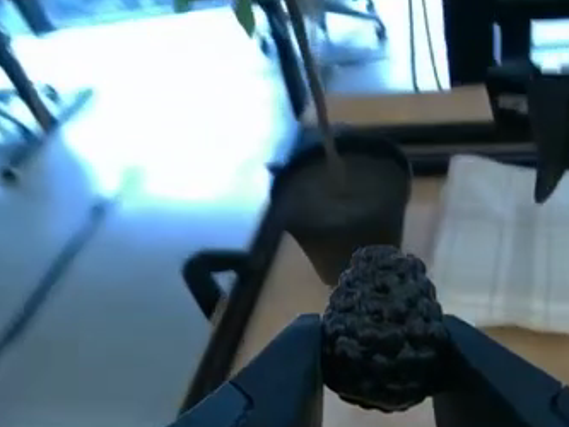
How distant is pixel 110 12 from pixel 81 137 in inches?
47.17

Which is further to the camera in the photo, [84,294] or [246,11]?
[84,294]

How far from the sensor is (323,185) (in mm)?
467

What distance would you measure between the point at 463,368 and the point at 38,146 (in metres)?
2.913

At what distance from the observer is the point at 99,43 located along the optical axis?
349.9 cm

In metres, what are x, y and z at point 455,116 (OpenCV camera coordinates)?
(0.197, -0.111, 0.627)

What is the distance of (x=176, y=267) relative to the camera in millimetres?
1848

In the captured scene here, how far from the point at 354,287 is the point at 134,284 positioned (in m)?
1.817

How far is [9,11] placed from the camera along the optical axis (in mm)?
3584

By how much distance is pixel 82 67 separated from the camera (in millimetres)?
3297

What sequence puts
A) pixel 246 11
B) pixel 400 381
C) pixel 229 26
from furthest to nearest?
pixel 229 26, pixel 246 11, pixel 400 381

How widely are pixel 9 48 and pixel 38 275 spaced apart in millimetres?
1219

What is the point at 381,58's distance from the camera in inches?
98.25

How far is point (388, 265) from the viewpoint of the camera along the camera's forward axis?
0.101 metres

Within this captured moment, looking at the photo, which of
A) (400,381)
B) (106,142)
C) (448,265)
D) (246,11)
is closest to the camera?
(400,381)

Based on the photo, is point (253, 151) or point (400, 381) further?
point (253, 151)

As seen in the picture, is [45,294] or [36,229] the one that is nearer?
[45,294]

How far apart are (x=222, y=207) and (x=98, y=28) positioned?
225.7 cm

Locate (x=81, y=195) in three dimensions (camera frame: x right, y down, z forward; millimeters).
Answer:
(-815, -69, 2314)

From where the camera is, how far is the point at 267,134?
2.307 m

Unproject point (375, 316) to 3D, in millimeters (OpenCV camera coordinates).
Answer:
(16, 18, 94)

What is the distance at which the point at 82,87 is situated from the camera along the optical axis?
3.096m

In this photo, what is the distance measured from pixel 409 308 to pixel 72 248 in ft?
6.967
